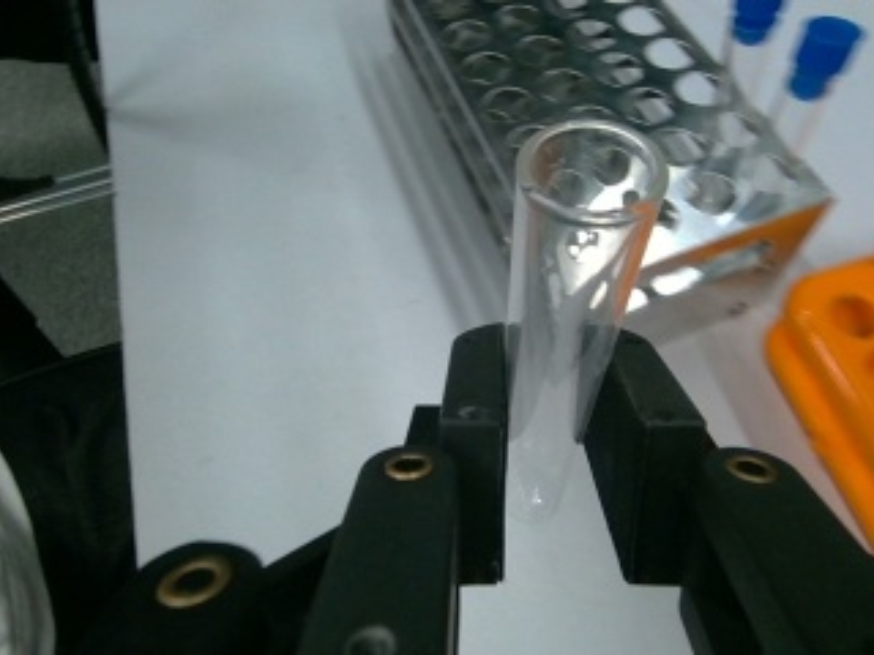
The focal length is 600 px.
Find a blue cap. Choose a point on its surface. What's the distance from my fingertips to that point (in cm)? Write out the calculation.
Where the fingertips would meet: at (532, 362), depth ≈ 11.2 cm
Blue cap: at (826, 50), depth ≈ 16.7 cm
Forward = object depth - fingertip depth = 16.7 - 11.2 = 5.5 cm
Right of the fingertips ≈ 8.8 cm
Down from the fingertips ≈ -8.5 cm
Total distance = √(forward² + right² + down²) = √(5.5² + 8.8² + (-8.5)²) = 13.4 cm
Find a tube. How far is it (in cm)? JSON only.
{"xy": [594, 167], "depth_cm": 7.5}
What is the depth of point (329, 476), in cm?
24.0
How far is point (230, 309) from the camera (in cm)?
28.0
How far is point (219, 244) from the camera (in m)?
0.299
